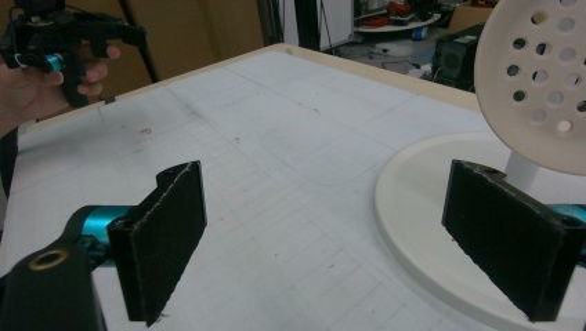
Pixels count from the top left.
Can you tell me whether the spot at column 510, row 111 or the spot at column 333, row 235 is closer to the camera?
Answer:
spot at column 510, row 111
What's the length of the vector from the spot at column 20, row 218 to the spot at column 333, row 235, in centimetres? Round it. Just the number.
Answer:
34
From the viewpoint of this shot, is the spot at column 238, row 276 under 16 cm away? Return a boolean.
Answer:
False
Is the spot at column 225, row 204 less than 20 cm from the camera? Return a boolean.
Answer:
False
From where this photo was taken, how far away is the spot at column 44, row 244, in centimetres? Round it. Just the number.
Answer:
28
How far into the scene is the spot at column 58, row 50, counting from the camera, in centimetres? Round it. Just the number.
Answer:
34
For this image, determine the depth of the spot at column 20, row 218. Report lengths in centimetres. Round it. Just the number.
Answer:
32
